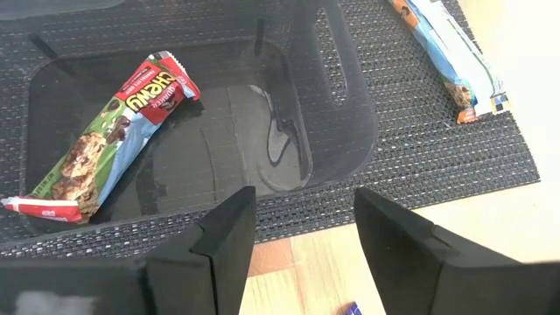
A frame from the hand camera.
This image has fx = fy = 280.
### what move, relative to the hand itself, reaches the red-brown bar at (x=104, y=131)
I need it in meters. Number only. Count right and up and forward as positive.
-0.108, 0.014, 0.055

